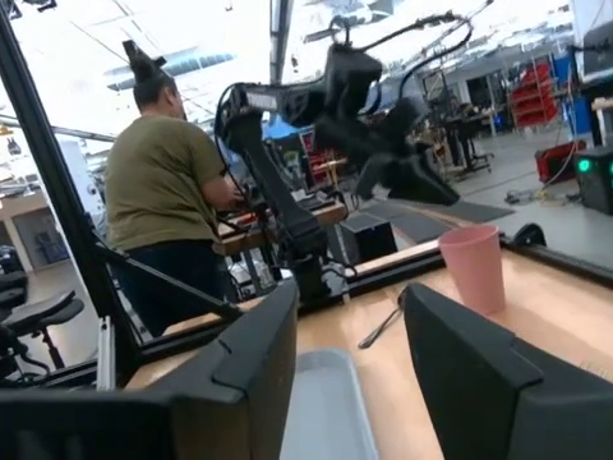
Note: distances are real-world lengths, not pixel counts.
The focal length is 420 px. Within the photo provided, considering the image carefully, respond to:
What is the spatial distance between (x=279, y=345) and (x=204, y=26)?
5.41m

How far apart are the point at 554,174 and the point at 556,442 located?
536.9 cm

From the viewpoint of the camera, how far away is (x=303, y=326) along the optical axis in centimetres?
71.0

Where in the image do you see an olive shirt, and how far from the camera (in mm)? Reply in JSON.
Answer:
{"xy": [173, 192], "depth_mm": 1392}

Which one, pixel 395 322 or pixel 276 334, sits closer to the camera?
pixel 276 334

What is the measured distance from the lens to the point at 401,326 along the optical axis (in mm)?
596

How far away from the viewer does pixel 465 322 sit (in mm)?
78

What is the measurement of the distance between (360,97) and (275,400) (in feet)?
1.64

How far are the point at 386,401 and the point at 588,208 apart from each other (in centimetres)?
388.1

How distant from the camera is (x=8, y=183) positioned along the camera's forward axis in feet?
15.05

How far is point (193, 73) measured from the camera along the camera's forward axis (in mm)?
4977

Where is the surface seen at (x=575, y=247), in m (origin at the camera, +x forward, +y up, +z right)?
(2.804, -0.122, 1.904)

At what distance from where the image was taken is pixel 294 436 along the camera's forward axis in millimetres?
424

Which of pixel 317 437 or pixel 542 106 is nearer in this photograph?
pixel 317 437

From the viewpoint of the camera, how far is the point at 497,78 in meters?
5.37

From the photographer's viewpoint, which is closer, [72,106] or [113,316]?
[113,316]

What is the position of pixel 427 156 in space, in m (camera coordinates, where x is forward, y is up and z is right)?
(0.553, 0.101, 0.166)

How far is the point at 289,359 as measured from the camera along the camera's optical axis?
0.267 ft
